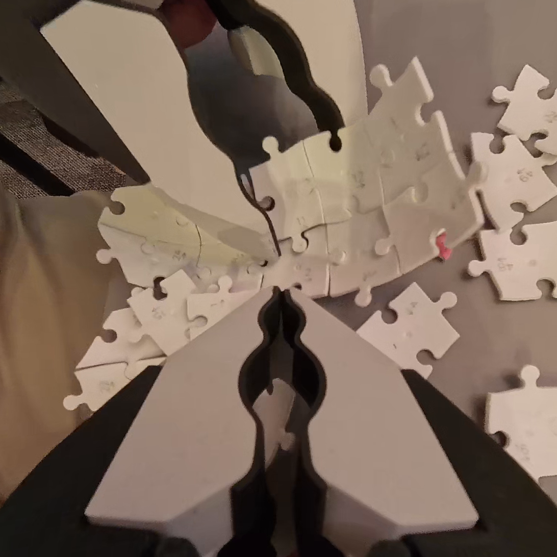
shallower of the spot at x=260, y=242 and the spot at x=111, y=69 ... the spot at x=111, y=69
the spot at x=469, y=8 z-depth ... 18.7 cm
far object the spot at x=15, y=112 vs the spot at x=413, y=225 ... the spot at x=15, y=112
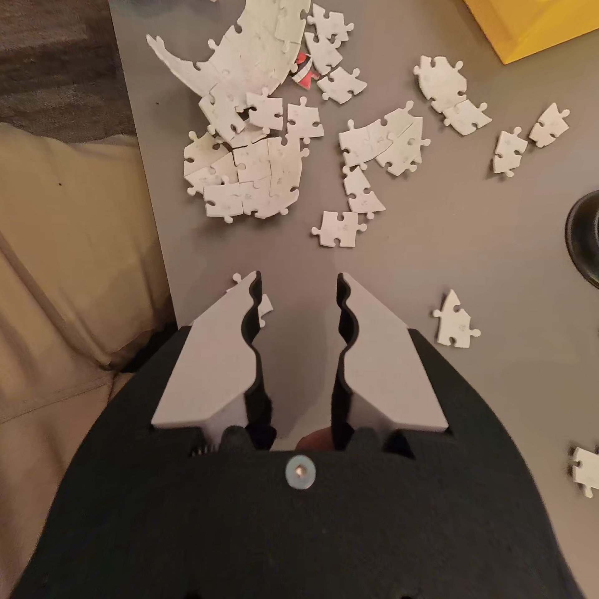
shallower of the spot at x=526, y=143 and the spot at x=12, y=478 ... the spot at x=12, y=478
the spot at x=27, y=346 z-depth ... 18.8 cm
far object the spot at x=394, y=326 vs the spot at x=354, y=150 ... the spot at x=354, y=150
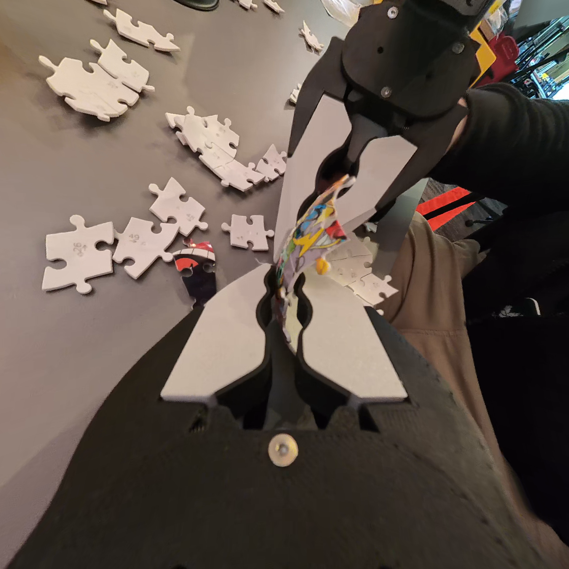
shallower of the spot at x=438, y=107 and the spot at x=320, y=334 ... the spot at x=320, y=334
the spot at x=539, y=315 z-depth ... 23.2 cm
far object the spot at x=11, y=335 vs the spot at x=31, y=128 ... the spot at x=31, y=128
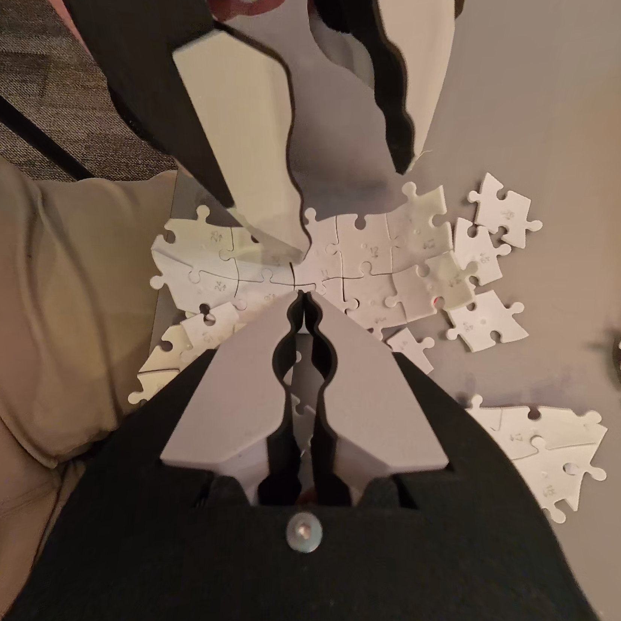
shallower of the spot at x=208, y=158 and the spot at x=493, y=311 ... the spot at x=208, y=158
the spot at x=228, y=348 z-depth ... 9.5 cm
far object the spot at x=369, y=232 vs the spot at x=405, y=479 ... the spot at x=369, y=232
